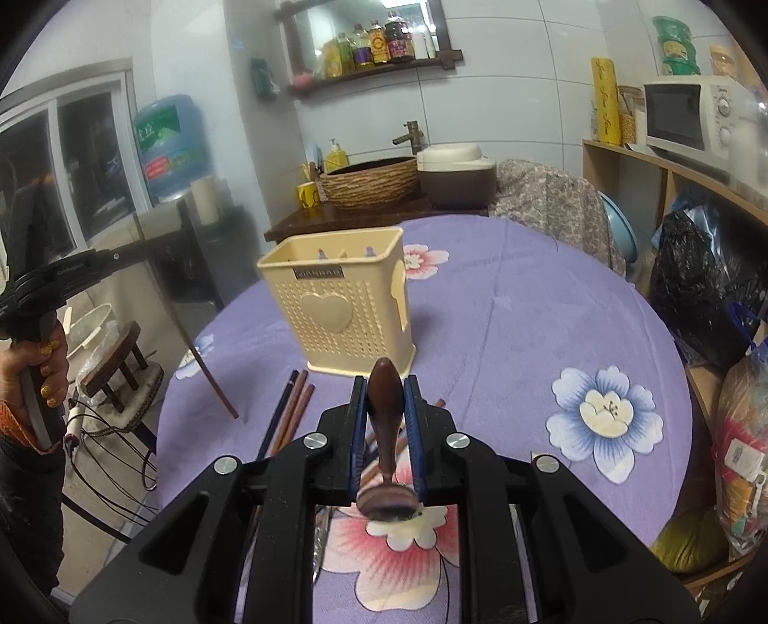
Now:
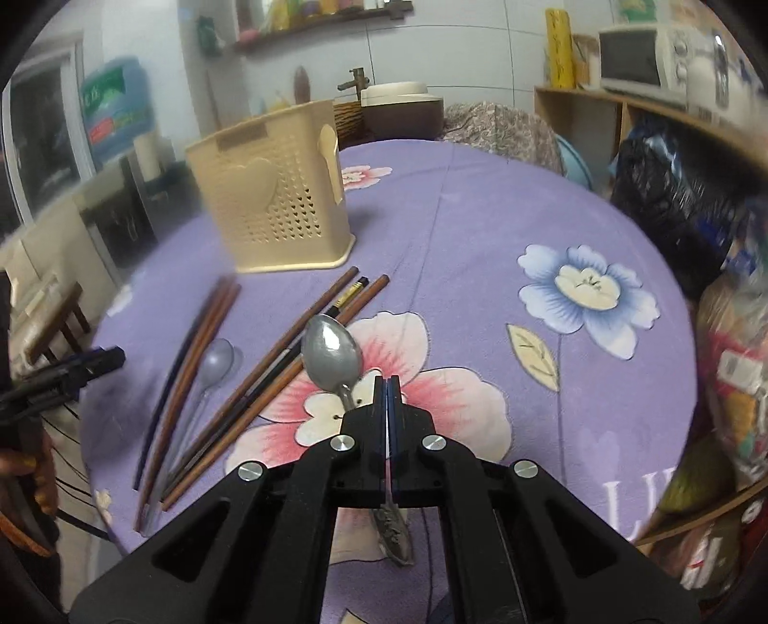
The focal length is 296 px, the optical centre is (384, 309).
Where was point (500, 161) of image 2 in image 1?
[550, 246]
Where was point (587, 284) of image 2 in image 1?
[606, 411]
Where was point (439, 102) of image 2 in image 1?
[493, 168]
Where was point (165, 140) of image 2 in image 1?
[222, 182]
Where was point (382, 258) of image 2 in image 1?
[439, 376]
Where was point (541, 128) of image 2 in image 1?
[590, 194]
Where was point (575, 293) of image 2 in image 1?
[593, 421]
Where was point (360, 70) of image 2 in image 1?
[414, 123]
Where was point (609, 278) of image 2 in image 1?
[627, 402]
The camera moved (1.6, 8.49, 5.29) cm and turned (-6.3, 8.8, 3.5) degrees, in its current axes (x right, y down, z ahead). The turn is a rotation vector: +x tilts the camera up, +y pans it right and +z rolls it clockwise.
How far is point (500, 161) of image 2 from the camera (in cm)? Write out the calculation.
In image 1: (550, 246)
Lens distortion: too large to triangulate
Depth by eye ≈ 48.2 cm
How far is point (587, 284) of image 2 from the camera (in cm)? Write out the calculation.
In image 1: (606, 411)
Lens distortion: too large to triangulate
Depth by eye ≈ 21.4 cm
